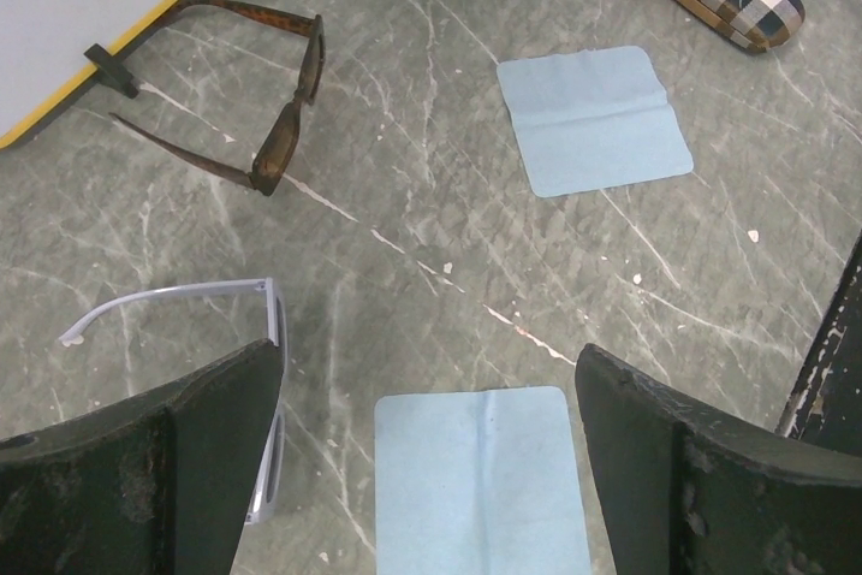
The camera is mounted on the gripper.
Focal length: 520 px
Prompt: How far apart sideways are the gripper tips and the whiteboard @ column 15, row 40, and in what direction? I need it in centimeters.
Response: left by 29.5 cm

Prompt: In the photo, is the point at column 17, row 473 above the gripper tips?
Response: no

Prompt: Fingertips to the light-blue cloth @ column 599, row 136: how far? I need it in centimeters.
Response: 33.8 cm

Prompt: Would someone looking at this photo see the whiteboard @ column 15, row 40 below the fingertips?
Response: no

